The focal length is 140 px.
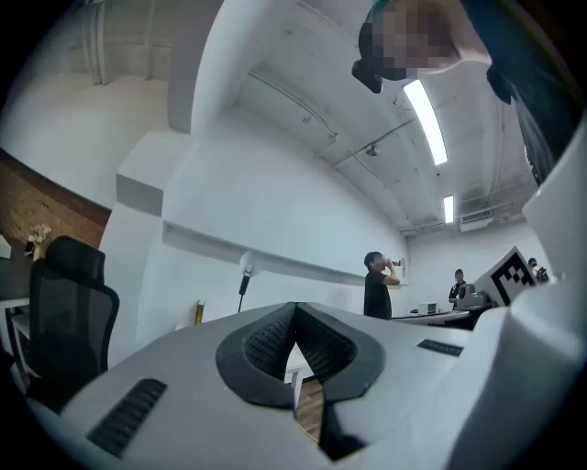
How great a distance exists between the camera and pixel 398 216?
2967 mm

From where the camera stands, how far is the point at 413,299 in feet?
10.386

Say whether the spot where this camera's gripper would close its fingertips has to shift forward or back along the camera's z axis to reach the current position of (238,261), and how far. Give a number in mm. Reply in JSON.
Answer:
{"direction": "forward", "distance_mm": 1042}

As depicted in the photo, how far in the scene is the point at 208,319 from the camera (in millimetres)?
896

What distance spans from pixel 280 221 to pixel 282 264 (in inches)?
17.47

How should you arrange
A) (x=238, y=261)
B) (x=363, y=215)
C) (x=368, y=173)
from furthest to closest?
(x=363, y=215)
(x=368, y=173)
(x=238, y=261)

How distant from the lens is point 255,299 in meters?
1.155

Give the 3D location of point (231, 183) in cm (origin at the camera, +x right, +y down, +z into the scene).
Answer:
(-54.7, -44.2, 110.0)

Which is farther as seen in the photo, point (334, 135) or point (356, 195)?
point (356, 195)

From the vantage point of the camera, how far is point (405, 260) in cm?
350.3

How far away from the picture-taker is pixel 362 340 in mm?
55

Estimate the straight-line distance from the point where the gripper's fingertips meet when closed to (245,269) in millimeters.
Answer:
762

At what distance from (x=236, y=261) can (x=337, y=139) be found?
183.3cm

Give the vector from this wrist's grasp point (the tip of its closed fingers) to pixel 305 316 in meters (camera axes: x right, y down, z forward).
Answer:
(0.001, 0.010, -0.013)

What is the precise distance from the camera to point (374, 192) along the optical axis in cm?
243.9

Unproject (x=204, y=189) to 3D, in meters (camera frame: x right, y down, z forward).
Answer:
(-0.717, -0.353, 0.954)

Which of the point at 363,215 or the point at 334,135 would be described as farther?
the point at 363,215

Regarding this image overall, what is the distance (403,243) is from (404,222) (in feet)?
2.653

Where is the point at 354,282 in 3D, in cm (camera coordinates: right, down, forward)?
(94.2, 76.2, 202.3)

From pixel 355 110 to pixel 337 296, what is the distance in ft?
7.980

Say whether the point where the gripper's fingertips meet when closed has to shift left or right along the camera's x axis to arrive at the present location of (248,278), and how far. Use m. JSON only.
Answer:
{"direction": "left", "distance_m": 0.302}

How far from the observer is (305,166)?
67.13 inches

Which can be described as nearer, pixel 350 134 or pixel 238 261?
pixel 238 261

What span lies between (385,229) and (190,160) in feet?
11.683

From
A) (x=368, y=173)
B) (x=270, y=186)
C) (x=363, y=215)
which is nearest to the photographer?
(x=270, y=186)

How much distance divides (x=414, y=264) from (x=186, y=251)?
17.445ft

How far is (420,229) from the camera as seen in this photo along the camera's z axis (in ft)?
10.522
